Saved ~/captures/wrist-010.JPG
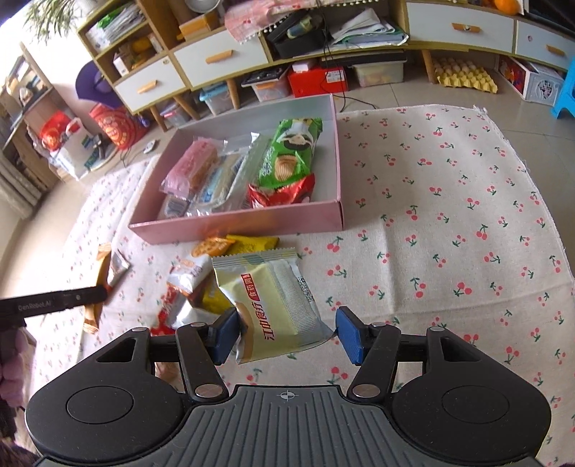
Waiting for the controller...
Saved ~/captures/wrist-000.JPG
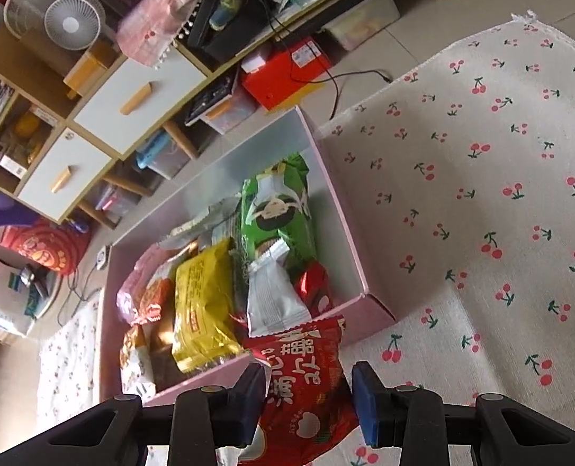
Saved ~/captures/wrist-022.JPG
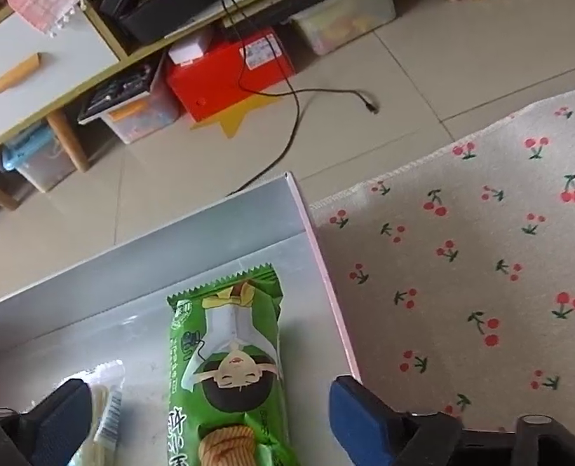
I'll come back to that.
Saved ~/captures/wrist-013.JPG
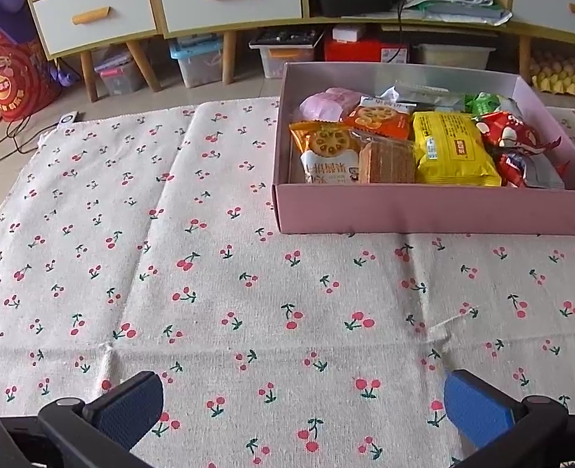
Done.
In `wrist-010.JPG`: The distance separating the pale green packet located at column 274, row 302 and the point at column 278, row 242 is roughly 0.14 meters.
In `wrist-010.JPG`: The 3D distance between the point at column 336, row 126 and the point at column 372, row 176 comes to 0.07 meters.
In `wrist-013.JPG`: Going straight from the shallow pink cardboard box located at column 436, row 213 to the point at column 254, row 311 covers 0.14 meters.
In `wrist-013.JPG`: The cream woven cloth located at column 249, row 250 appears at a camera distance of 0.31 meters.
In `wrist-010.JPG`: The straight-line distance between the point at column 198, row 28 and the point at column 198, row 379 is 1.14 meters.
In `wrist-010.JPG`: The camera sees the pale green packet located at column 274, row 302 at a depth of 0.13 meters.
